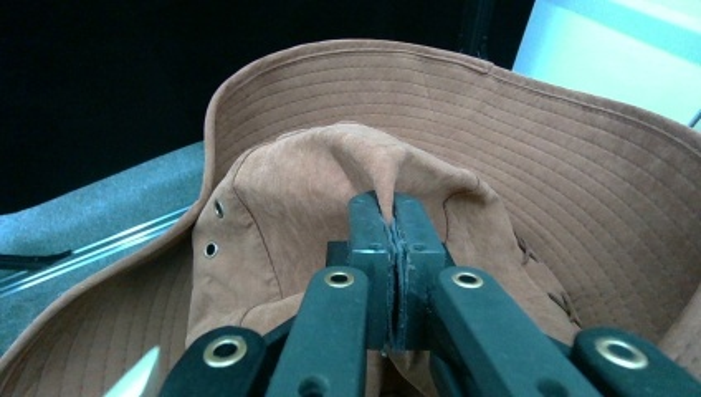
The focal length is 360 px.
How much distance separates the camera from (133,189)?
1451 mm

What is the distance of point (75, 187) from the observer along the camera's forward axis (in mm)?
1312

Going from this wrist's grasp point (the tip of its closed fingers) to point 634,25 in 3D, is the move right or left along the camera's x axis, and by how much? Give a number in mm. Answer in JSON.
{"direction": "right", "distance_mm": 984}

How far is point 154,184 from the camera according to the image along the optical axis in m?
1.46

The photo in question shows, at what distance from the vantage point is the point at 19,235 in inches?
52.12

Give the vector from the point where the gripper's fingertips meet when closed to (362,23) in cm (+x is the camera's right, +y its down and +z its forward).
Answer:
(4.1, -67.0, 125.2)

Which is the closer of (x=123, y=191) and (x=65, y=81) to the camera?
(x=65, y=81)

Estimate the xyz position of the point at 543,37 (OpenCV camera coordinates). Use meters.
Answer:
(0.838, -0.698, 1.547)

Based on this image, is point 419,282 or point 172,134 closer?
point 419,282

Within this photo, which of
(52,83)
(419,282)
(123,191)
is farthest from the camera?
(123,191)

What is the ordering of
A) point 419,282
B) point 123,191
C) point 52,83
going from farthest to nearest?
point 123,191 > point 52,83 > point 419,282

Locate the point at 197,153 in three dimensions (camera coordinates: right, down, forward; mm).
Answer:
(-665, -197, 1566)

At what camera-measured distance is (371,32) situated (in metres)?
1.40

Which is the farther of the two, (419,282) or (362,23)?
(362,23)

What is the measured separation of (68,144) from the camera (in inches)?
46.63

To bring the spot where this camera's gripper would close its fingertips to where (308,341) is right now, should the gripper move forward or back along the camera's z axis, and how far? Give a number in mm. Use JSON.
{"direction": "back", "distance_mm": 57}

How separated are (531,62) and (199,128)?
4.927 ft

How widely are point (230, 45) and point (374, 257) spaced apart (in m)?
1.30

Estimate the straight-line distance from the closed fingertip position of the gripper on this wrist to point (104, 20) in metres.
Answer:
1.23

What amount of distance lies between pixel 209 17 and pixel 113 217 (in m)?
0.83

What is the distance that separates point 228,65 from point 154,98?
0.27 metres

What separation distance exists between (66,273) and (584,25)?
2.08 meters

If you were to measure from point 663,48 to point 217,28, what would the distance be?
1.48m

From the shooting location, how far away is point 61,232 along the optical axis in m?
1.33

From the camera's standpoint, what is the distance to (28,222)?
1365mm

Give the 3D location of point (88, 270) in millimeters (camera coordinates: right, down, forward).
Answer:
(-886, 245, 1208)

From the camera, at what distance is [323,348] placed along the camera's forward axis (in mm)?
54
